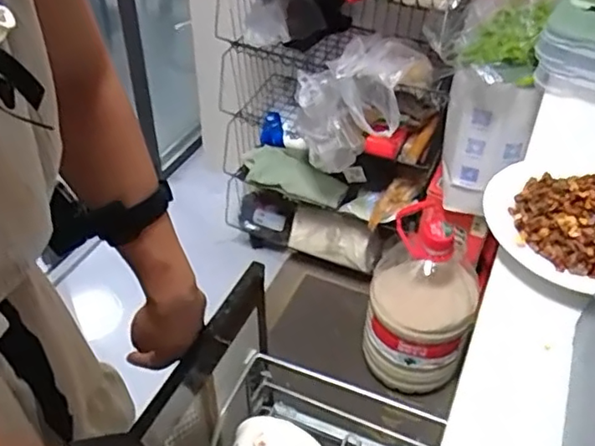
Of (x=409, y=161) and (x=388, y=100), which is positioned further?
(x=409, y=161)

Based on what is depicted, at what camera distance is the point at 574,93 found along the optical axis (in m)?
0.857

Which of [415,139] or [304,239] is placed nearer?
[415,139]

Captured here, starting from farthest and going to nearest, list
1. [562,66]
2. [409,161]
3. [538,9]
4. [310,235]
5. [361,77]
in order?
[310,235] → [409,161] → [361,77] → [538,9] → [562,66]

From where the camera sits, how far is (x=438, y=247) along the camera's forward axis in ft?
3.749

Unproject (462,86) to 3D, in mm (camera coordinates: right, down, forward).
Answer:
(291, -241, 1049)

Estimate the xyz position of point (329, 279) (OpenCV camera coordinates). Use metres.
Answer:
(0.084, 0.150, 1.581)

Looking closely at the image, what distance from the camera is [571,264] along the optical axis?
0.569m

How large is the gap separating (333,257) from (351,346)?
0.763 feet

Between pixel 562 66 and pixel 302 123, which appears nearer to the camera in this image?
pixel 562 66

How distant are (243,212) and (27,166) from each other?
4.211 ft

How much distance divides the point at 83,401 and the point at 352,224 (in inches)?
35.78

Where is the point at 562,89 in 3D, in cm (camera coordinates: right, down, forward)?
(39.0, -19.6, 86.7)

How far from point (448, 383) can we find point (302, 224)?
536 millimetres

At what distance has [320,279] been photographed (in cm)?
160.0

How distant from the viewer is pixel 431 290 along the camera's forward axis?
121.2cm

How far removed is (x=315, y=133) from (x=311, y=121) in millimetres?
28

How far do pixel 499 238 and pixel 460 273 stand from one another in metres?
0.628

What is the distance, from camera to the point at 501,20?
1062 mm

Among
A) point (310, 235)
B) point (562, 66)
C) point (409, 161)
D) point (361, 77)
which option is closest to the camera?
point (562, 66)

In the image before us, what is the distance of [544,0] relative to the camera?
1041 mm

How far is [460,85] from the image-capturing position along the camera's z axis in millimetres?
1055

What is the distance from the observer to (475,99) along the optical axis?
1.028 meters
